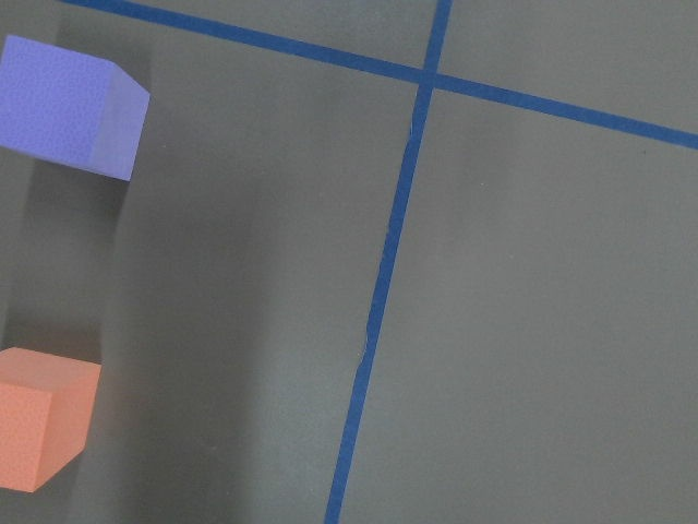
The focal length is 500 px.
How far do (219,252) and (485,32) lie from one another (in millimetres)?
241

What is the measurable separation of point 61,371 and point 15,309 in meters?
0.062

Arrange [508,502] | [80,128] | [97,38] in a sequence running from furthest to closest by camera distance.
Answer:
[508,502], [97,38], [80,128]

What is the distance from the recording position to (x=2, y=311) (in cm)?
34.2

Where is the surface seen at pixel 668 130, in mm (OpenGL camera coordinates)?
(229, 93, -360)

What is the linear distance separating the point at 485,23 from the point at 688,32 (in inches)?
5.83

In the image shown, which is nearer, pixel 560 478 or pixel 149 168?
pixel 149 168

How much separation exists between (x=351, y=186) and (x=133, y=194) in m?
0.149

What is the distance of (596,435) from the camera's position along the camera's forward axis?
0.366 meters

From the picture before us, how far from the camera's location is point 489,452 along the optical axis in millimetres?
363

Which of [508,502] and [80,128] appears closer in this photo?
[80,128]

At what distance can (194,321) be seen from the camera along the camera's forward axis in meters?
0.349

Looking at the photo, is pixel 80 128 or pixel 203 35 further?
pixel 203 35

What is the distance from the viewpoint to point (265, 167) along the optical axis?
1.138ft

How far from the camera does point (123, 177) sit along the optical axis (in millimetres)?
331

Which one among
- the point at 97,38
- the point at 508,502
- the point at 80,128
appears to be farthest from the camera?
the point at 508,502

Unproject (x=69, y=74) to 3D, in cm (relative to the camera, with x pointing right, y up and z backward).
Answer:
(-15.6, 10.3, -28.0)

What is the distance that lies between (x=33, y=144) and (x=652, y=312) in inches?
16.49

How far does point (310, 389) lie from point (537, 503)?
186mm

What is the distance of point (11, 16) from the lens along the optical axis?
335mm

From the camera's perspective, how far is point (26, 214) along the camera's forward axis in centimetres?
34.0

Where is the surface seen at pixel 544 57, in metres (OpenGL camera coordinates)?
(0.138, 0.143, -0.354)

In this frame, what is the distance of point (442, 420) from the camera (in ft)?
1.181
